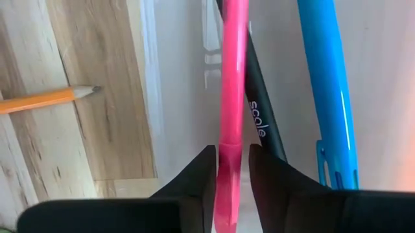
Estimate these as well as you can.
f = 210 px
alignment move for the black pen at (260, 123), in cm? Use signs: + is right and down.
(+1.2, -1.9)
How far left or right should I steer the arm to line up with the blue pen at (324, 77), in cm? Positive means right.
+3.6
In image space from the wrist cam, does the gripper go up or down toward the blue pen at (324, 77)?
up
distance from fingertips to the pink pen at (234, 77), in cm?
4.1
